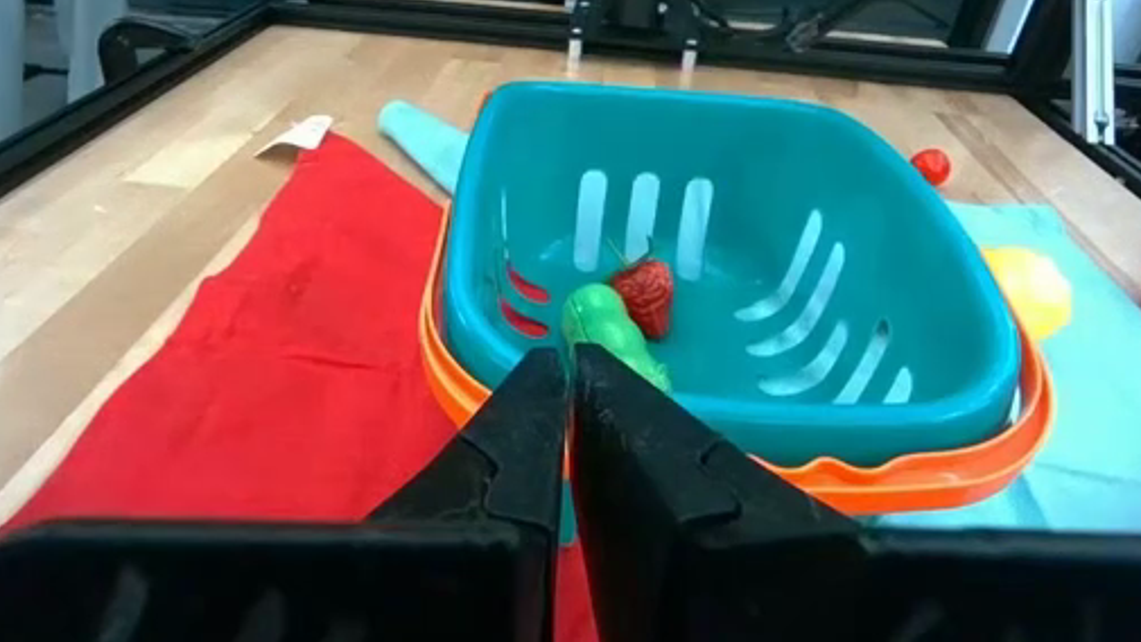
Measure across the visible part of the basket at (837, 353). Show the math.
Real span: about 15.6 cm
Edge pixels: (453, 216), (1014, 328)
Span in the image = sqrt((1014 - 453)^2 + (328 - 216)^2) = 572 px
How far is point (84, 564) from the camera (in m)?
0.034
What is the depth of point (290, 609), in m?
0.035
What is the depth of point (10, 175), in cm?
41.7
